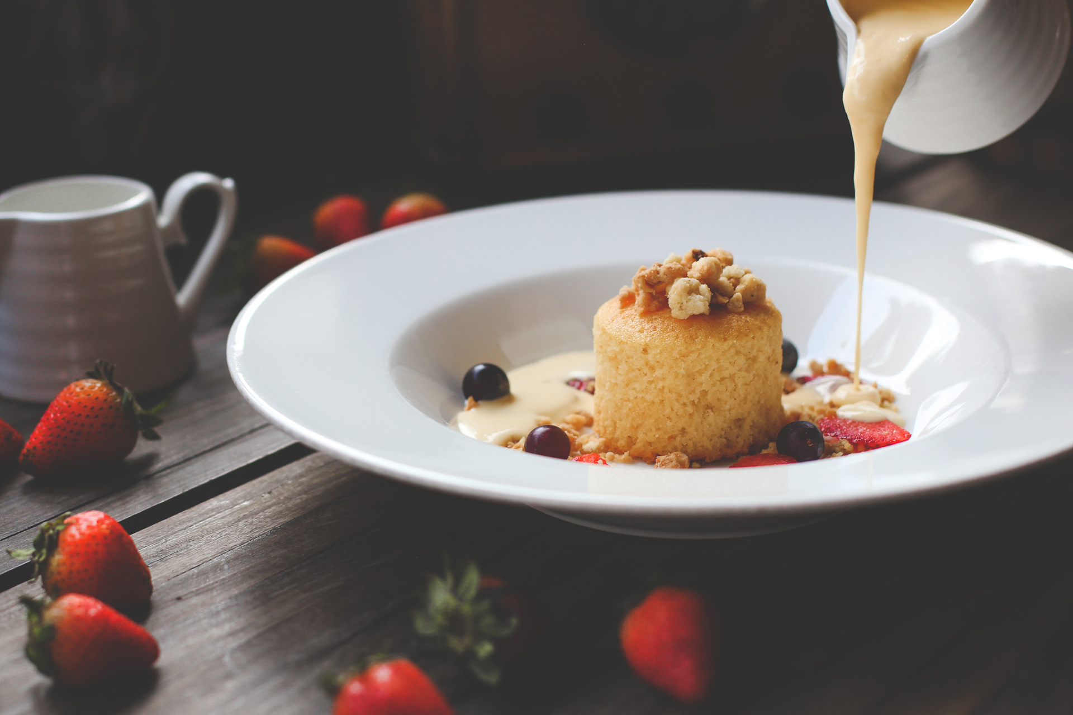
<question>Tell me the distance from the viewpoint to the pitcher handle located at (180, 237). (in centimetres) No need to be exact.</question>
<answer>52 centimeters.</answer>
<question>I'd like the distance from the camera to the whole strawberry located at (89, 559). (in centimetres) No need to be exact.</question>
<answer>37 centimeters.</answer>
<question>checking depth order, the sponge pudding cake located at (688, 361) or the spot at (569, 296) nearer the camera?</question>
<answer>The sponge pudding cake located at (688, 361).</answer>
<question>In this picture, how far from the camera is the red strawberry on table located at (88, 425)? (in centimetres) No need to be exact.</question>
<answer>43 centimeters.</answer>
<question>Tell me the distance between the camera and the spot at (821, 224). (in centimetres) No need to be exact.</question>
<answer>53 centimeters.</answer>
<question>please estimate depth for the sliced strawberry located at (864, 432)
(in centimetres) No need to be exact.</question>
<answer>44 centimeters.</answer>
